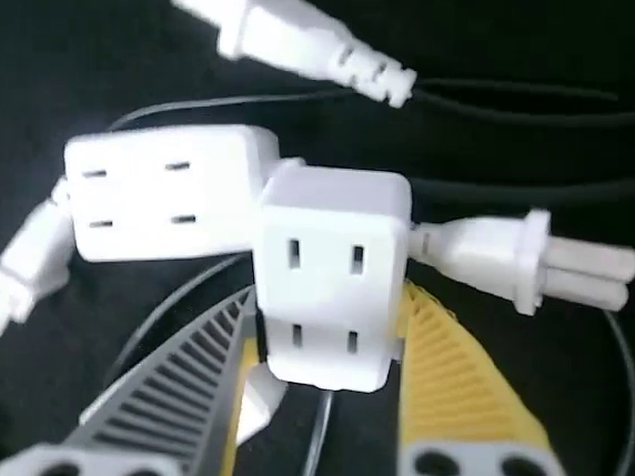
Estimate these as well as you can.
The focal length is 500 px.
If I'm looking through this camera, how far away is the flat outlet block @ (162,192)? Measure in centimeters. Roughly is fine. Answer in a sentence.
The flat outlet block @ (162,192) has a depth from the camera of 11 centimeters.
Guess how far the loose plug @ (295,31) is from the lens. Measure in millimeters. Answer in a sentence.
The range from the camera to the loose plug @ (295,31) is 104 millimeters.
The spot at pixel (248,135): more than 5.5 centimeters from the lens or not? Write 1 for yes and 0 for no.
1
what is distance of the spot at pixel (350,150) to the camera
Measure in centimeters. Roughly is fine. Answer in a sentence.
The camera is separated from the spot at pixel (350,150) by 12 centimeters.
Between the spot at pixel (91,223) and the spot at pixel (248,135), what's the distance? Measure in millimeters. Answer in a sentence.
The spot at pixel (91,223) and the spot at pixel (248,135) are 44 millimeters apart.
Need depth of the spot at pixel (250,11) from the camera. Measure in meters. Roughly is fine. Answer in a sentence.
The estimated depth of the spot at pixel (250,11) from the camera is 0.10 meters.
